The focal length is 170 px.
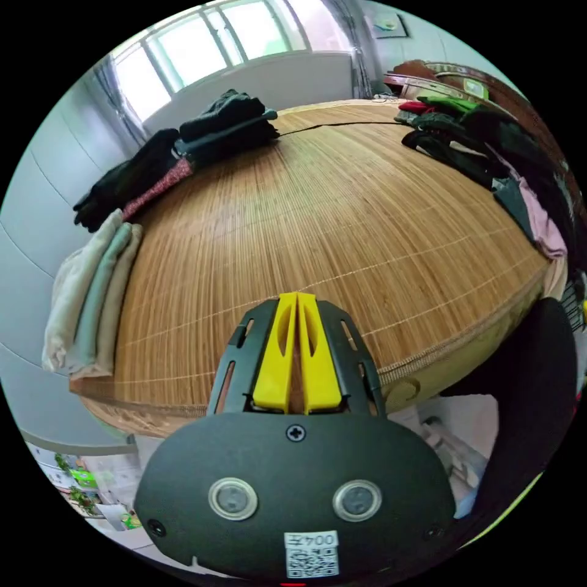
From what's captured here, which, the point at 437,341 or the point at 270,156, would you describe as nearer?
the point at 437,341

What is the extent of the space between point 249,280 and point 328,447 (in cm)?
20.7

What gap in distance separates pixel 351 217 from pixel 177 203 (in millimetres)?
532

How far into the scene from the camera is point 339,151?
35.3 centimetres

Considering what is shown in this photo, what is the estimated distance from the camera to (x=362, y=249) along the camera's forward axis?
0.684 ft

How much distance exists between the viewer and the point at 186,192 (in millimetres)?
446

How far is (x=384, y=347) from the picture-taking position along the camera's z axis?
155 mm

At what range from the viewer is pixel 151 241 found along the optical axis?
36.6 centimetres

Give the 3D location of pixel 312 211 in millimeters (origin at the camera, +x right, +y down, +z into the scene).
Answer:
(28, -141, 258)

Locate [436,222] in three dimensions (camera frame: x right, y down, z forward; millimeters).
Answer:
(226, -122, 204)

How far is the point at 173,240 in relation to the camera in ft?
1.069

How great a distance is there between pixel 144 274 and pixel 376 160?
2.006ft

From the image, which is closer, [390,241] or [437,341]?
[437,341]

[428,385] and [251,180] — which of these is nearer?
[428,385]

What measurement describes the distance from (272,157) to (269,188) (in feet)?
0.659

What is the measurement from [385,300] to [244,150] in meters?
0.690

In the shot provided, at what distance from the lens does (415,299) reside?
16.7 centimetres

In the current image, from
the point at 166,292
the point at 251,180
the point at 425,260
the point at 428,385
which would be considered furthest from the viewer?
the point at 251,180

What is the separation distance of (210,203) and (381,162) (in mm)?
422

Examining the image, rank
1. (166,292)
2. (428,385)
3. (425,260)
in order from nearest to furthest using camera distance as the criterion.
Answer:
(428,385) → (425,260) → (166,292)

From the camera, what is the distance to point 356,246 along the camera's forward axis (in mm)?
212

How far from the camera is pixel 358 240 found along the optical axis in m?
0.216

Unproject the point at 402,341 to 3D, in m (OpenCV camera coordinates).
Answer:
(0.109, 0.043, 0.153)
